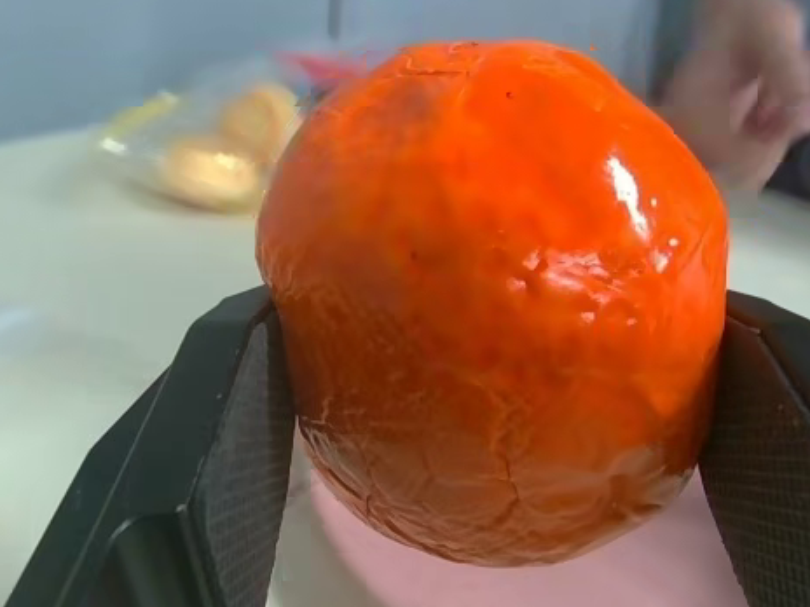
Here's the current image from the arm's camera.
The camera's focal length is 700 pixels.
Would the fruit seen at x=494, y=238 go between two walls 10 cm apart? Format: JSON
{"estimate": true}
please estimate depth for the fruit seen at x=494, y=238
Measure in cm. Format: JSON
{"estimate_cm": 7.1}
